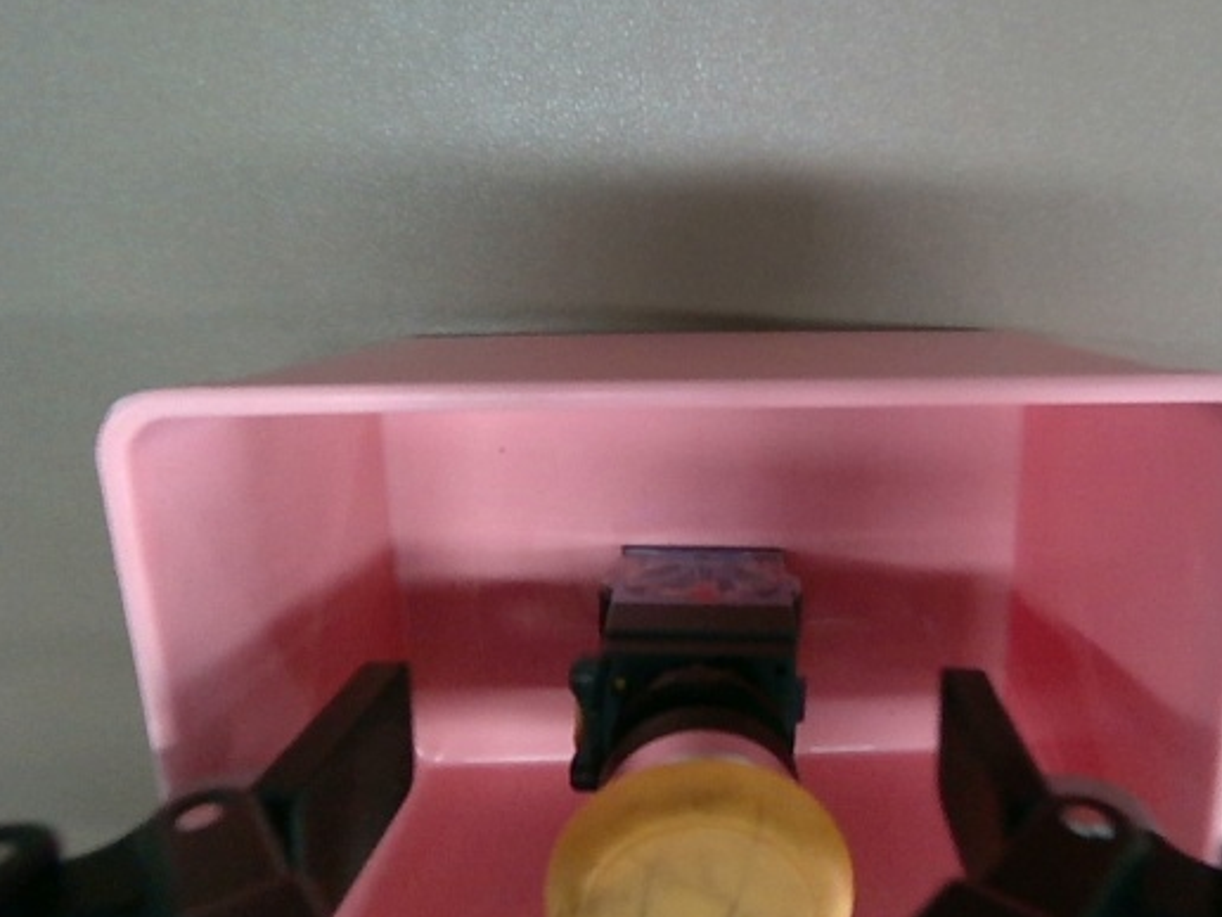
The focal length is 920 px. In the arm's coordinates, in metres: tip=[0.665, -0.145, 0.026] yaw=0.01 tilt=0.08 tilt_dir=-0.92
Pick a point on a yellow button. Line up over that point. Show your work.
Yellow button: pixel (704, 839)
Going straight down, the gripper lands at: (685, 629)
Gap right in the image ≈ 0.003 m
Gap up in the image ≈ 0.014 m, after correcting for the viewing angle (in raw pixels, the point is below the landing spot)
Image right, in the arm's axes = (cos(yaw), sin(yaw)) = (cos(0.01), sin(0.01)) = (1.000, 0.010)
Image up, in the arm's axes = (-sin(yaw), cos(yaw)) = (-0.010, 1.000)
Move = gap right * image right + gap up * image up = 0.003 * (1.000, 0.010) + 0.014 * (-0.010, 1.000) = (0.003, 0.014) m
Goal = tip + move = (0.665, -0.145) + (0.003, 0.014) = (0.668, -0.131) m
Length of the move = sqrt(0.003^2 + 0.014^2) = 0.014 m
Lined up already (within 0.02 m)? 0.014 < 0.02, so yes
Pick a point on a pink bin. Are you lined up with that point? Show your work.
Pink bin: pixel (1031, 510)
Going straight down, the gripper lands at: (685, 629)
Gap right in the image ≈ 0.069 m
Gap up in the image ≈ 0.026 m
Image right, in the arm's axes = (cos(yaw), sin(yaw)) = (cos(0.01), sin(0.01)) = (1.000, 0.010)
Image up, in the arm's axes = (-sin(yaw), cos(yaw)) = (-0.010, 1.000)
Move = gap right * image right + gap up * image up = 0.069 * (1.000, 0.010) + 0.026 * (-0.010, 1.000) = (0.069, 0.027) m
Goal = tip + move = (0.665, -0.145) + (0.069, 0.027) = (0.734, -0.118) m
Length of the move = sqrt(0.069^2 + 0.027^2) = 0.074 m
Lined up (within 0.02 m)? 0.074 >= 0.02, so no
